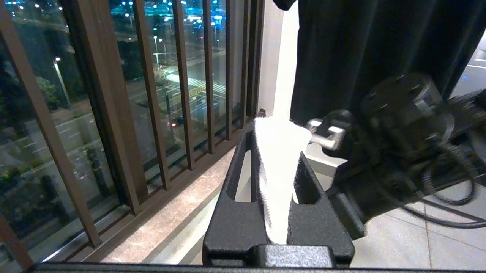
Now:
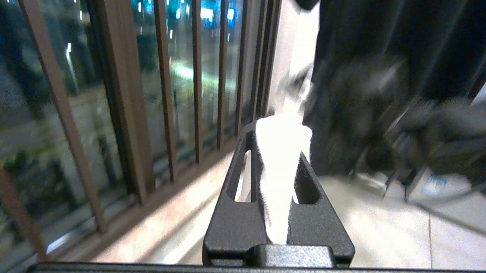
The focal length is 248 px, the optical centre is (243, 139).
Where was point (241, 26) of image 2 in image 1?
[225, 28]
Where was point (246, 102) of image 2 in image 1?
[236, 104]
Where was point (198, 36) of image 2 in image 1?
[182, 41]
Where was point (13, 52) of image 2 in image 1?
out of view
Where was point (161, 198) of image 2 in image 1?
[155, 205]
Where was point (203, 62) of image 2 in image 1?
[189, 66]
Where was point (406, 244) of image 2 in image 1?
[403, 236]
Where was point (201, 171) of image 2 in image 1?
[194, 176]
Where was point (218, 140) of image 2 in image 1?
[209, 144]
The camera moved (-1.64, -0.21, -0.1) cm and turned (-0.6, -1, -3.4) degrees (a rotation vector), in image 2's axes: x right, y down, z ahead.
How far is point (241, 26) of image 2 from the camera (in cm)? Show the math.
Match in image 1: (225, 28)
Lens distortion: small
Corrected for the turn = (225, 28) rotated by (0.6, 1, 3.4) degrees = (236, 24)
Disparity in x = 236 - 241 = -5 px, too small to triangulate
Estimated depth ≈ 94.0 cm
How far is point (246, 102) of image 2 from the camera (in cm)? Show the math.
Match in image 1: (236, 104)
Lens distortion: small
Corrected for the turn = (236, 104) rotated by (0.6, 1, 3.4) degrees = (242, 101)
Disparity in x = 242 - 246 = -4 px, too small to triangulate
Estimated depth ≈ 117.5 cm
